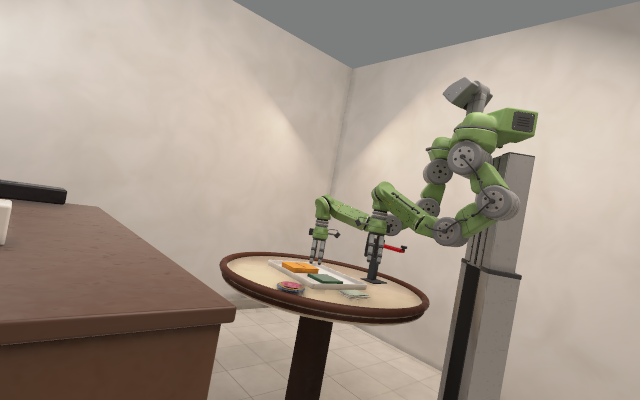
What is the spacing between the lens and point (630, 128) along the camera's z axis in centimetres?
210.7

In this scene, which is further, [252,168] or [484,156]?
[252,168]

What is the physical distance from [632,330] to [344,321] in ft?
5.890

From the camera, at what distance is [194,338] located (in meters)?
0.758

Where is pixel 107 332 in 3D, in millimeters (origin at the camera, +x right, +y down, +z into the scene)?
(-380, 237, 628)

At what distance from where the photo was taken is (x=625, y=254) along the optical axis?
6.701ft

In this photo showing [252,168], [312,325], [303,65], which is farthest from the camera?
[303,65]

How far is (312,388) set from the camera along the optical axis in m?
1.778

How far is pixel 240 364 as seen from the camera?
7.493 feet

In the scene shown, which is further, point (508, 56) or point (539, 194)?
point (508, 56)

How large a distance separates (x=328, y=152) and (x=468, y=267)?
8.857 feet

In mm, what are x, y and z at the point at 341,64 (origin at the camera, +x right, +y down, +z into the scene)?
(238, -1502, 3895)

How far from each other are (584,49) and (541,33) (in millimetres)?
335

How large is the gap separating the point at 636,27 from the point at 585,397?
88.98 inches

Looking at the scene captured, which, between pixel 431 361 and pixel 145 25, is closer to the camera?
pixel 145 25

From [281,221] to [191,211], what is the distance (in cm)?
94.0

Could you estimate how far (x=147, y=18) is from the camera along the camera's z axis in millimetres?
2607

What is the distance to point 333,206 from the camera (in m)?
1.573

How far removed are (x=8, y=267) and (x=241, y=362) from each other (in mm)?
1801

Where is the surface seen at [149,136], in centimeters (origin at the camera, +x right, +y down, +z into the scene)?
(-131.3, -48.9, 270.6)

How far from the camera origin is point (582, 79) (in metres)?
2.326

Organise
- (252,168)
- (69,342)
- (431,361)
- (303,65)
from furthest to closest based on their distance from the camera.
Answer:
(303,65), (252,168), (431,361), (69,342)

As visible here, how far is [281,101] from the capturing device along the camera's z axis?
135.55 inches
